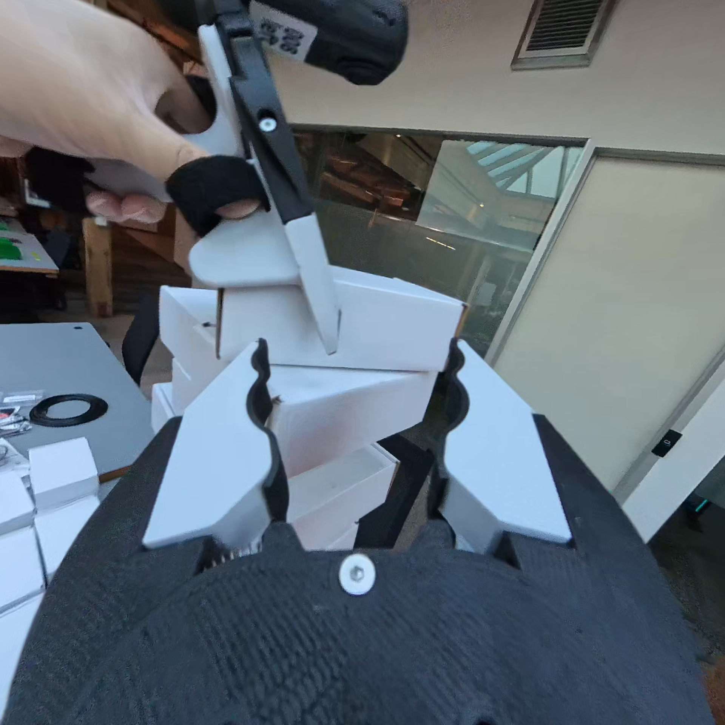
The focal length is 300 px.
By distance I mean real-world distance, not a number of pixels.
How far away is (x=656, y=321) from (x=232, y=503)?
2.174 meters

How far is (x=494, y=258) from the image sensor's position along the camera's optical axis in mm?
2011

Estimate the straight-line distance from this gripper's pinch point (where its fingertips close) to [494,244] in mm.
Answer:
2188

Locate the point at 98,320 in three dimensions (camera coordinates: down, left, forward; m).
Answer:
(-0.463, 2.906, 3.346)

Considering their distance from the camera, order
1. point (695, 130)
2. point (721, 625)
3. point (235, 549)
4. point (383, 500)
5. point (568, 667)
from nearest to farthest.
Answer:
point (568, 667), point (235, 549), point (383, 500), point (695, 130), point (721, 625)

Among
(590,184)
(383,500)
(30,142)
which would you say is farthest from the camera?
(590,184)

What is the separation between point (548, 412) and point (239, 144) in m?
2.216

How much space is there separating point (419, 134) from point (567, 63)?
0.898 meters

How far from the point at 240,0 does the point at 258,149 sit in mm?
60

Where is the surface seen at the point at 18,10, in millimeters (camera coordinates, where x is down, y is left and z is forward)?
(-114, 111, 98)

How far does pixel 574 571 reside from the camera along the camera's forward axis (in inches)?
2.12

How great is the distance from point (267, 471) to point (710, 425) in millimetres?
2174

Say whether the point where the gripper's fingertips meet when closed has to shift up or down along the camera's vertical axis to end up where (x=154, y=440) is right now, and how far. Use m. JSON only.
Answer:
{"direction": "down", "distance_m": 0.034}

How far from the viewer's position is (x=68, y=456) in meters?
0.747

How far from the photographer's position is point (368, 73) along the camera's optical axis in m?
0.170

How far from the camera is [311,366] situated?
18.0 centimetres

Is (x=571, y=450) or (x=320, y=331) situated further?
(x=320, y=331)

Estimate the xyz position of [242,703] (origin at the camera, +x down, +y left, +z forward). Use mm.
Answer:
(43, 15, 38)

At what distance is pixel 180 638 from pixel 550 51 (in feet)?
8.313

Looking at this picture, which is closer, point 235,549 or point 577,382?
point 235,549

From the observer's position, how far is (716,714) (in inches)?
24.49

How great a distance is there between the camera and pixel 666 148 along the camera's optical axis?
1434 millimetres

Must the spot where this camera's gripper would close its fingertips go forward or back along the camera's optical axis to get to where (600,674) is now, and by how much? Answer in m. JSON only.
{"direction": "back", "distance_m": 0.113}

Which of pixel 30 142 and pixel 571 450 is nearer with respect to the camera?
pixel 571 450

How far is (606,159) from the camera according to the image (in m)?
1.615

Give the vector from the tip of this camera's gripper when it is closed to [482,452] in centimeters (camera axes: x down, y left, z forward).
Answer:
(3.6, -3.2, -7.7)

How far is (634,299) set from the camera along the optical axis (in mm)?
1618
